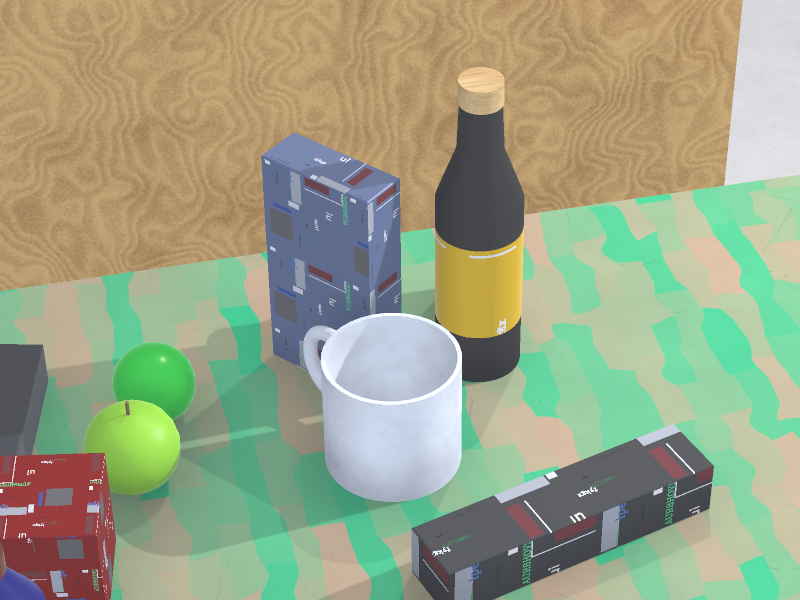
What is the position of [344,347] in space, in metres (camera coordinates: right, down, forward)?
(-0.037, 0.031, 1.457)

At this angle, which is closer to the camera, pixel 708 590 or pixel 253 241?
pixel 708 590

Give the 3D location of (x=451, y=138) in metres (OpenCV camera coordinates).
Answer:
(0.046, -0.145, 1.972)

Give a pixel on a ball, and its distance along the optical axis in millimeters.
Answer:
[155,378], 1466 millimeters

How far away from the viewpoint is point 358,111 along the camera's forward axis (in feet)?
6.34

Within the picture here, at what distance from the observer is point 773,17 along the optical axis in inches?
125.20

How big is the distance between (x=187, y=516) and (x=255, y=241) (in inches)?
23.32

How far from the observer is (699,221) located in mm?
1677

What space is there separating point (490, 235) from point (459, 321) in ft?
0.26

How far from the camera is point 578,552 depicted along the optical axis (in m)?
1.39

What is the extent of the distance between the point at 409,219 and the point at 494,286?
1.776 ft

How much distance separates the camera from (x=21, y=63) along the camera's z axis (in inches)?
71.89

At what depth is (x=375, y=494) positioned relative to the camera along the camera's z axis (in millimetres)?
1440

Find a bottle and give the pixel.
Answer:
(480, 235)

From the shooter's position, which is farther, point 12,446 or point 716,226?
point 716,226

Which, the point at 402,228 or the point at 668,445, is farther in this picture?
the point at 402,228

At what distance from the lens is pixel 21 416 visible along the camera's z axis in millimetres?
1459

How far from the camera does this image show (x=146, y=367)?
4.816ft

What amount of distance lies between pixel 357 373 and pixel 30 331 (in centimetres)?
26.0
